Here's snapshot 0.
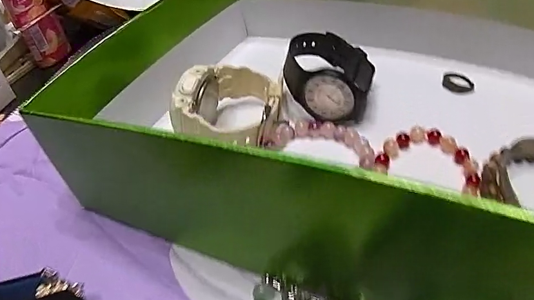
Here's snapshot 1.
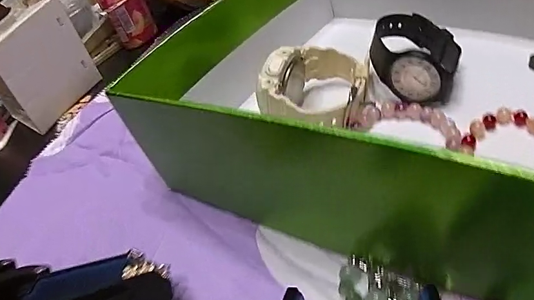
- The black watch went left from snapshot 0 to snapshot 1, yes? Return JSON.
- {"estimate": "no"}
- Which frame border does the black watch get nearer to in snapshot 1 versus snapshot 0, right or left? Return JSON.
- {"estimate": "right"}
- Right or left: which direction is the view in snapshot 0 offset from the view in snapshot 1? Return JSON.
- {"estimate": "right"}
